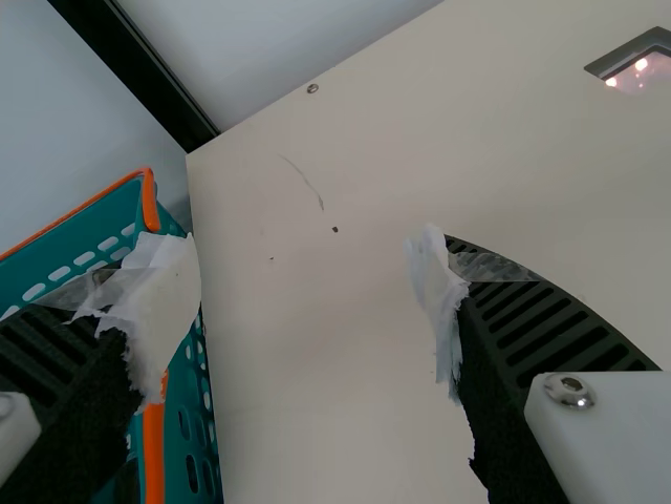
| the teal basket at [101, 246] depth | 0.46 m. |
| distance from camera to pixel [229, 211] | 0.39 m. |
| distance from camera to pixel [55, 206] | 0.53 m. |
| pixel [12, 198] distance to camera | 0.51 m. |
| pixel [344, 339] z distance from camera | 0.27 m. |
